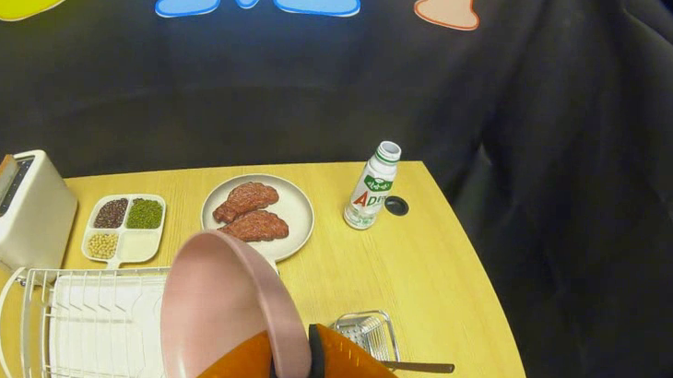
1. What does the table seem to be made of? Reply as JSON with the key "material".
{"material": "wood"}
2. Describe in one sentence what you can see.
A gripper with orange fingers holds a pink dish over a light wooden table with a plate of meat, a white bottle, a divided tray of beans, a dish rack and a small wire basket, in front of a black cloth.
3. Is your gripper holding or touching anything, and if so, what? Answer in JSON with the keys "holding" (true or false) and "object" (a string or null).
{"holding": true, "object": "pink dish"}
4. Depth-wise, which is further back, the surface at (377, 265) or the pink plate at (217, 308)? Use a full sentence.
For the surface at (377, 265) versus the pink plate at (217, 308), the deeper object is the surface at (377, 265).
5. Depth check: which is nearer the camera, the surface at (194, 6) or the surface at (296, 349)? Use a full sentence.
Of the surface at (194, 6) and the surface at (296, 349), the camera is closer to the surface at (296, 349).
